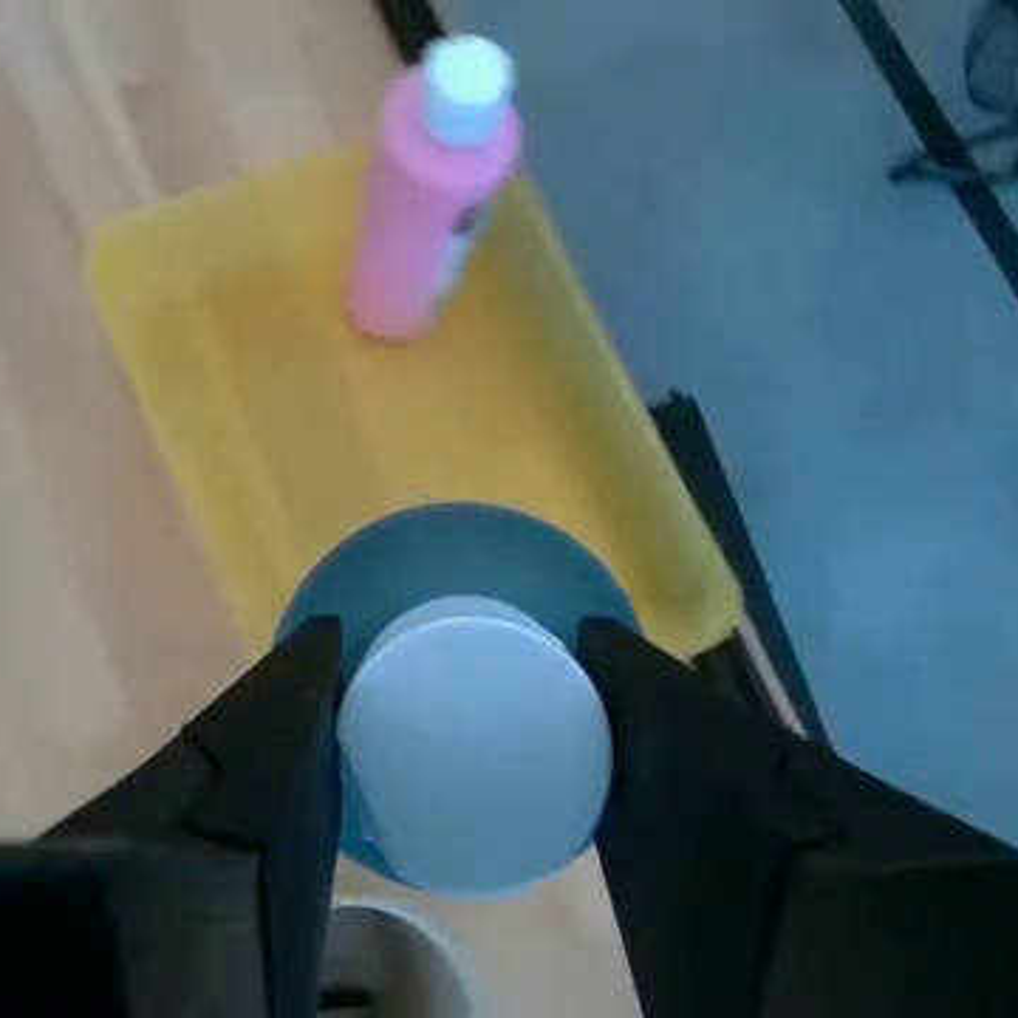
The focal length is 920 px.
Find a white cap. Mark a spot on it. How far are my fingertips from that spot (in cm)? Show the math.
Where the fingertips would meet: at (470, 659), depth ~ 10.9 cm
White cap: at (470, 72), depth ~ 28.5 cm
Ahead = object depth - fingertip depth = 28.5 - 10.9 = 17.6 cm
Right of the fingertips ~ 1.7 cm
Down from the fingertips ~ -15.3 cm
Straight-line distance = sqrt(ahead**2 + right**2 + down**2) = sqrt(17.6**2 + 1.7**2 + (-15.3)**2) = 23.4 cm
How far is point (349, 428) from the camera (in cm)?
42.8
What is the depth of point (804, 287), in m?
1.52
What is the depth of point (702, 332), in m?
1.47
